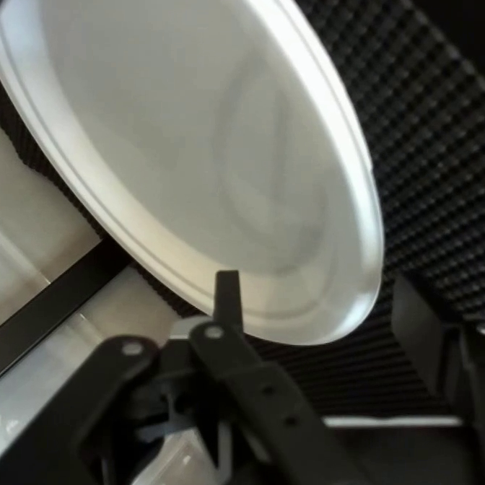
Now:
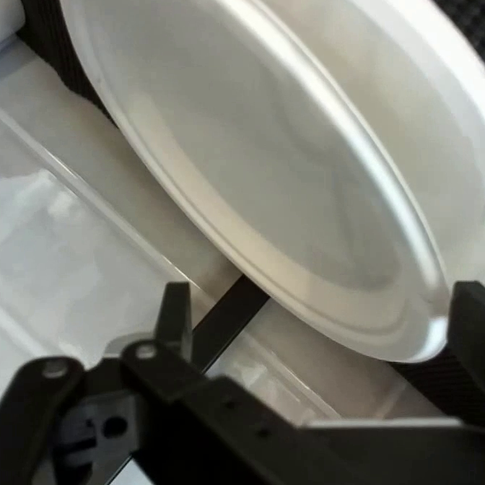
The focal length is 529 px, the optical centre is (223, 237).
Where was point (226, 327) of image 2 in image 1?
[58, 308]
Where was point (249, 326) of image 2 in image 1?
[83, 306]
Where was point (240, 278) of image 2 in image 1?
[79, 261]
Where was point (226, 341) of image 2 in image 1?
[57, 323]
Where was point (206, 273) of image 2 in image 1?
[45, 254]
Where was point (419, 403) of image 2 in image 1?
hidden
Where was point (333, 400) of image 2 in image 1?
hidden
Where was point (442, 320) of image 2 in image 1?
moved
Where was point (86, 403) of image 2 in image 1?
on the gripper
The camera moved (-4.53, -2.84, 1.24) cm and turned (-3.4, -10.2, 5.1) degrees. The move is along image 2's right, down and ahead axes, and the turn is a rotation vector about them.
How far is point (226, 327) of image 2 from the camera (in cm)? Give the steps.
In image 1: (58, 308)
Lens distortion: small
Corrected for the turn = (58, 308) rotated by (3.4, 10.2, -5.1) degrees = (163, 284)
Shift in x = 163 - 226 = -63 px
Pixels from centre = 163 - 223 = -60 px
Depth = (focal length · move right - pixels from centre · move ahead) / shift = (529 · (-4.53) - (-60) · 1.24) / (-63) = (-2396.37 - (-74.4)) / (-63) = -2321.97 / (-63) = 36.9 cm
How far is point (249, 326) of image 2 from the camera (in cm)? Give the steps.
In image 1: (83, 306)
Lens distortion: small
Corrected for the turn = (83, 306) rotated by (3.4, 10.2, -5.1) degrees = (186, 280)
Shift in x = 186 - 249 = -63 px
Pixels from centre = 186 - 223 = -37 px
Depth = (focal length · move right - pixels from centre · move ahead) / shift = (529 · (-4.53) - (-37) · 1.24) / (-63) = (-2396.37 - (-45.88)) / (-63) = -2350.49 / (-63) = 37.3 cm
